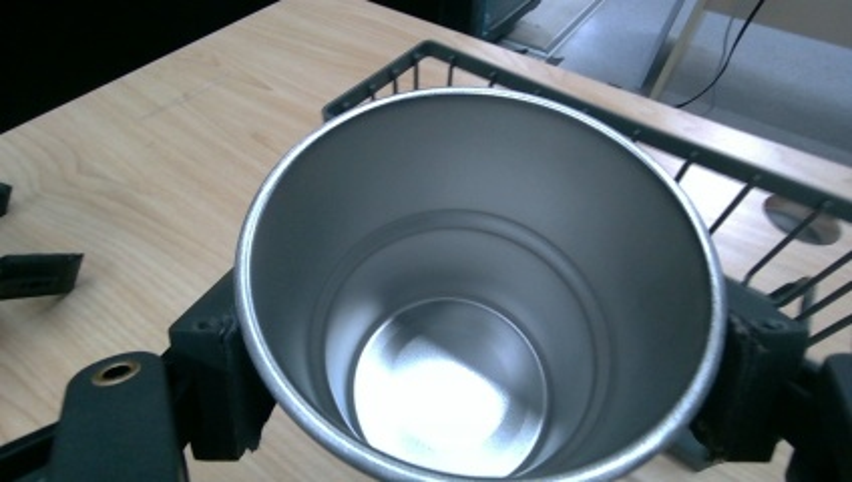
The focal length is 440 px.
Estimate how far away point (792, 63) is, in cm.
169.3
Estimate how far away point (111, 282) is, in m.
0.267
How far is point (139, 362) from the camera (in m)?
0.062
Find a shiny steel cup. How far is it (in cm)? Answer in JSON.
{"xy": [481, 294], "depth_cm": 13.2}
